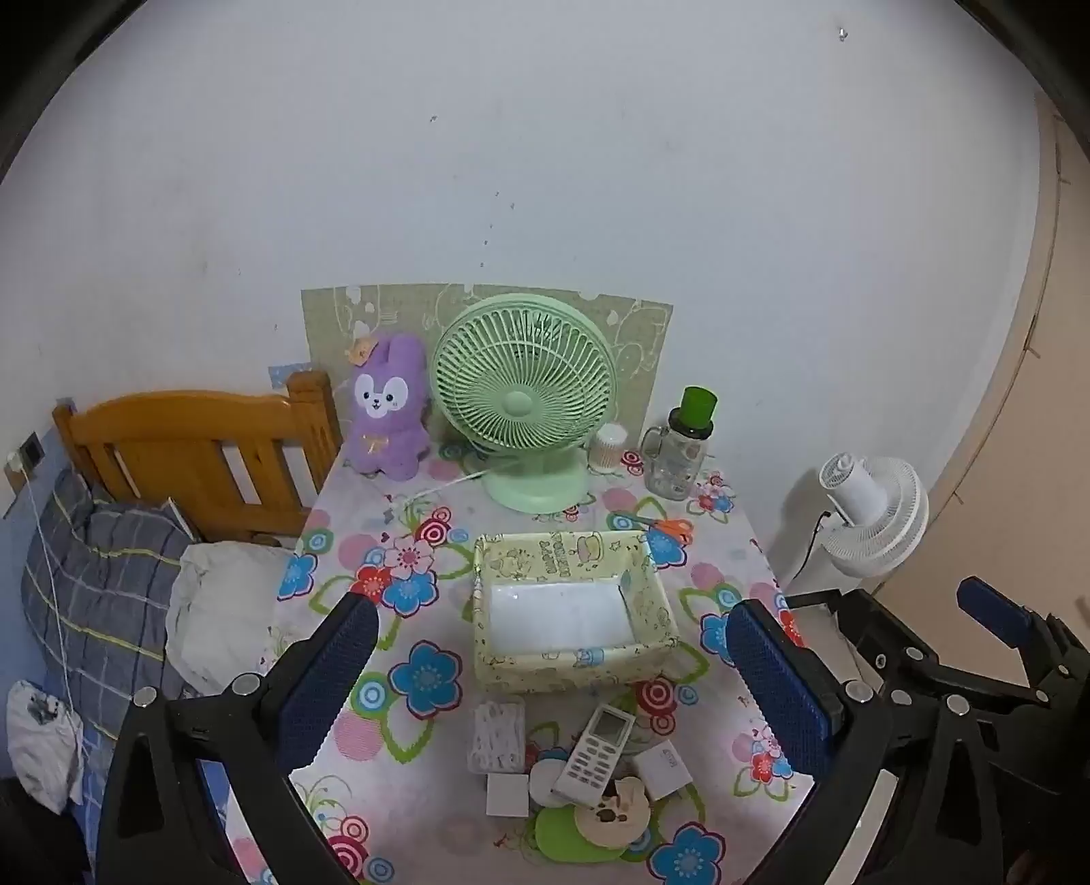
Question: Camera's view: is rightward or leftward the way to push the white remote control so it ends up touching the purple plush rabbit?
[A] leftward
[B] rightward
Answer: [A]

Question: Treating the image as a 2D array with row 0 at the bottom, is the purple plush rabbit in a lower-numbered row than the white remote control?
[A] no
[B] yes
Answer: [A]

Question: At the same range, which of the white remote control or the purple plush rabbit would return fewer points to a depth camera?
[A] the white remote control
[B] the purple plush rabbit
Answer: [A]

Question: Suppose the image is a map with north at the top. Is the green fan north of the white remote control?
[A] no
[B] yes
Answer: [B]

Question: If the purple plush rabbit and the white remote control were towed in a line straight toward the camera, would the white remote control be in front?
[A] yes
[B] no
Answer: [A]

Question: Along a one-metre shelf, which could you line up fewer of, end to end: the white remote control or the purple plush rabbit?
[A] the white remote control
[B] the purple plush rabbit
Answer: [B]

